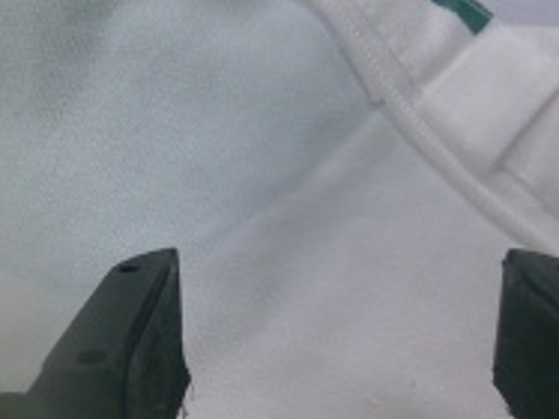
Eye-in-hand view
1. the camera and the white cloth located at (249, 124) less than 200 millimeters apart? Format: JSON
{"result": true}
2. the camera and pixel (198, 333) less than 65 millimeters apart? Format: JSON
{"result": false}
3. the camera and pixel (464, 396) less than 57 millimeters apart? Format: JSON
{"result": false}
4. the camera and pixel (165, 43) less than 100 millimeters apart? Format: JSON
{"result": false}
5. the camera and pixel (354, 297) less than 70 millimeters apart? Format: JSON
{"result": false}
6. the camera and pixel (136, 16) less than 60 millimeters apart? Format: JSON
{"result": false}
